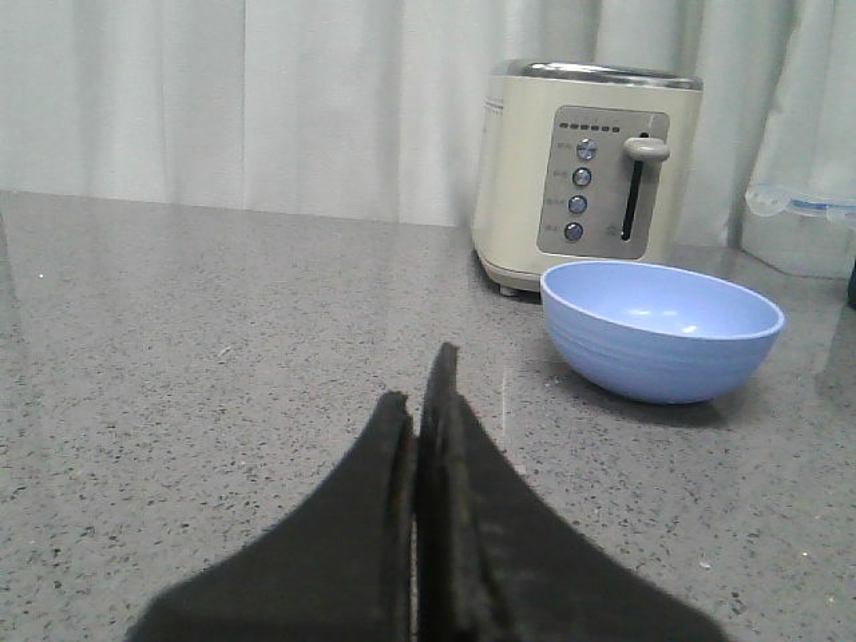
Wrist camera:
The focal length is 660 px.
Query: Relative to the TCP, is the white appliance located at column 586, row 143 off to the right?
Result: yes
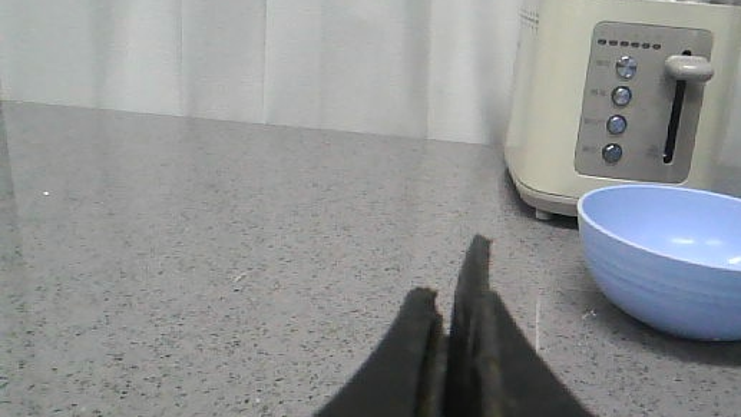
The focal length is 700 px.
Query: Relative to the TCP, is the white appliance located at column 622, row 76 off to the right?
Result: yes
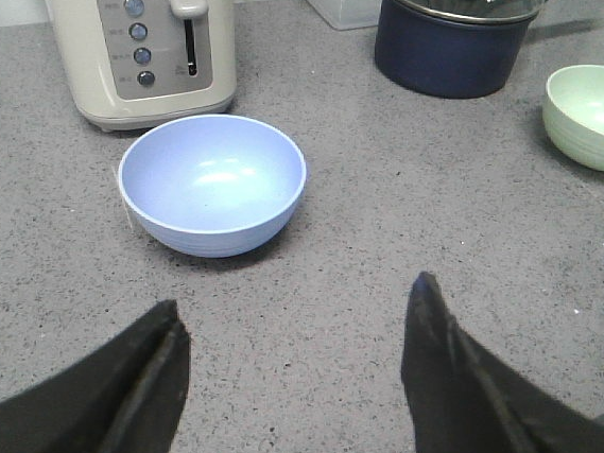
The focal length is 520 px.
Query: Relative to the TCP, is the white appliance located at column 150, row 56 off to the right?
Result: no
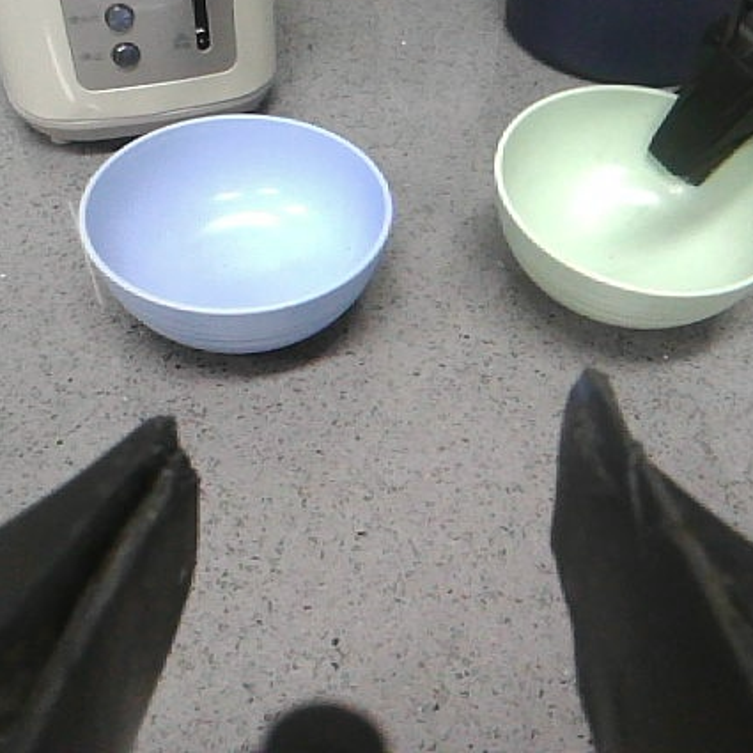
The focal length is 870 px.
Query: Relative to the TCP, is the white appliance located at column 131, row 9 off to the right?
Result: no
